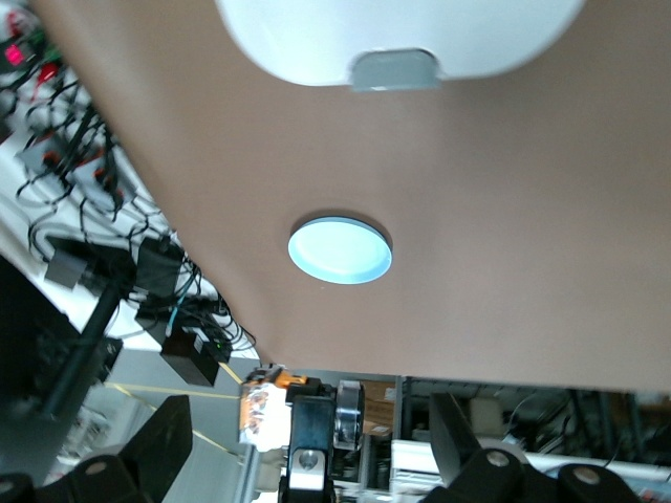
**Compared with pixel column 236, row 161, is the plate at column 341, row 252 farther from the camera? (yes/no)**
Yes

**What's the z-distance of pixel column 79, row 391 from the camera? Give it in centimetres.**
82.8 centimetres

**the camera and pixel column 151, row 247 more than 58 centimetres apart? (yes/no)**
Yes

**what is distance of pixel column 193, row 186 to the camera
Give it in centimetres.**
65.6 centimetres

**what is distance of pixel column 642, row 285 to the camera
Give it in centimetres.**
71.0 centimetres

